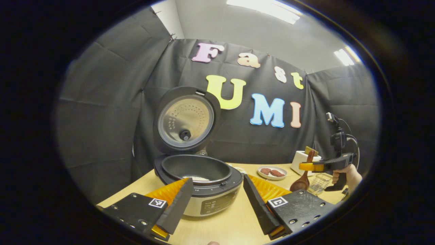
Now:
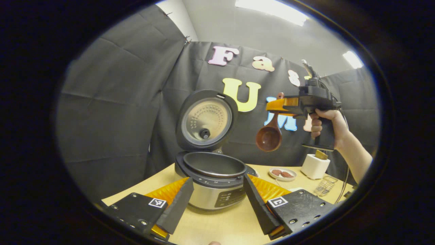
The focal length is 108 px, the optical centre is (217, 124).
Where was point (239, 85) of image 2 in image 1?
[223, 82]
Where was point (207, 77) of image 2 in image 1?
[190, 74]
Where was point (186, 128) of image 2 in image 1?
[164, 130]
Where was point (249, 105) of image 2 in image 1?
[233, 102]
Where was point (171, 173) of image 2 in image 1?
[154, 177]
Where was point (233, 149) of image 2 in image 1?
[219, 149]
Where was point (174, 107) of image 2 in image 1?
[154, 106]
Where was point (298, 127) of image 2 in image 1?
[285, 123]
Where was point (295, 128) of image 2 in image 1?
[282, 125]
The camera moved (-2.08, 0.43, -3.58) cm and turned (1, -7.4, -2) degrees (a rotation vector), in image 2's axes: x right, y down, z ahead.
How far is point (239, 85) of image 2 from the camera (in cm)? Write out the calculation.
Same point in image 1: (223, 82)
Lens distortion: too large to triangulate
Depth by eye ≈ 91.8 cm
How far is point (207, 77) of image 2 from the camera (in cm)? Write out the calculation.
Same point in image 1: (190, 74)
Lens distortion: too large to triangulate
Depth by eye ≈ 91.1 cm
